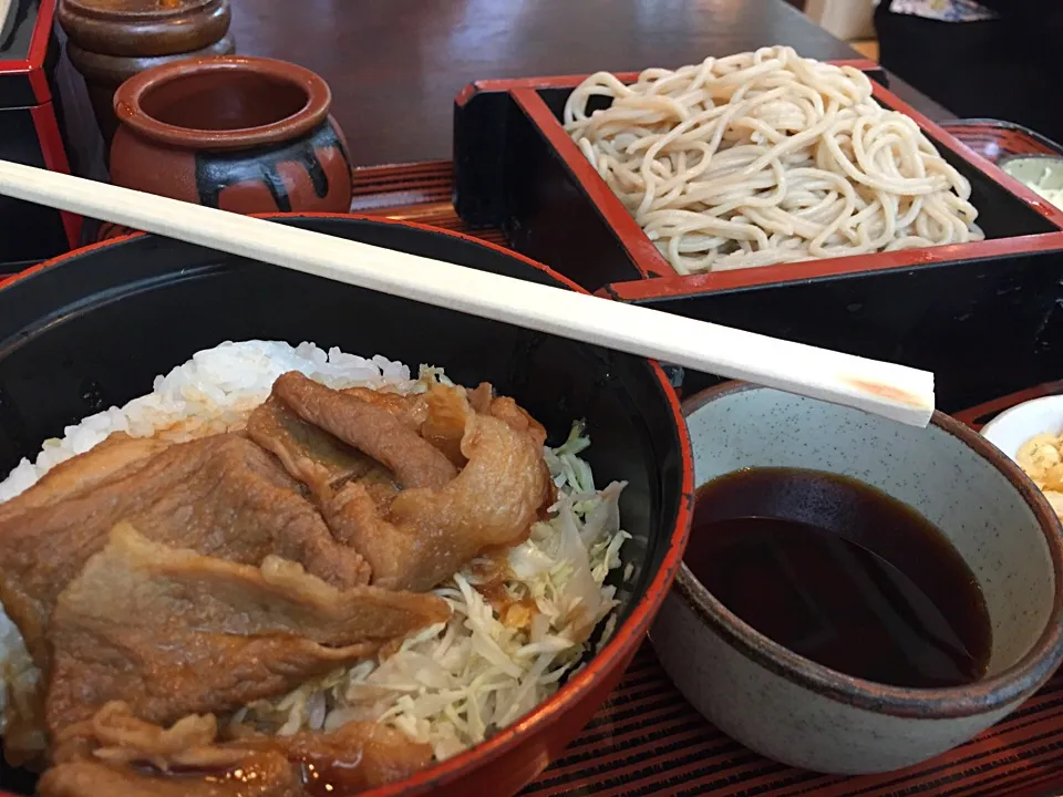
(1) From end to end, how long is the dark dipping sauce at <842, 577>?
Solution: 78 millimetres
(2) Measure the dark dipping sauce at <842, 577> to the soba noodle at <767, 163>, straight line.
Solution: 152 millimetres
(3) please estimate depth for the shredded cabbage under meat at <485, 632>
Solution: 252 millimetres
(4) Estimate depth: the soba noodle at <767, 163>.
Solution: 387 millimetres
